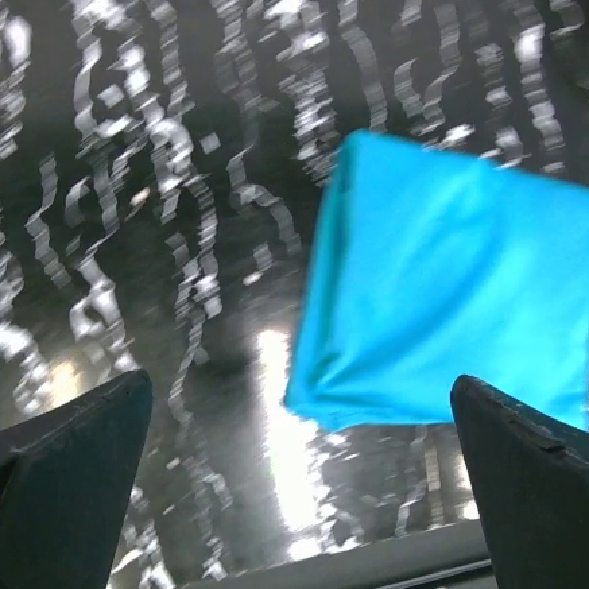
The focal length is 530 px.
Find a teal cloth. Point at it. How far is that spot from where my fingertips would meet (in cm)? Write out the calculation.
Where the fingertips would meet: pixel (302, 392), depth ≈ 14.9 cm
Teal cloth: pixel (458, 264), depth ≈ 35.0 cm
Ahead = object depth - fingertip depth = 35.0 - 14.9 = 20.1 cm
Right of the fingertips ≈ 10.1 cm
Down from the fingertips ≈ -5.9 cm
Distance = sqrt(ahead^2 + right^2 + down^2) = sqrt(20.1^2 + 10.1^2 + (-5.9)^2) = 23.3 cm
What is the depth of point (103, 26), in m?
0.340
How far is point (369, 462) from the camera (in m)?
0.371
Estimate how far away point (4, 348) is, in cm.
32.1
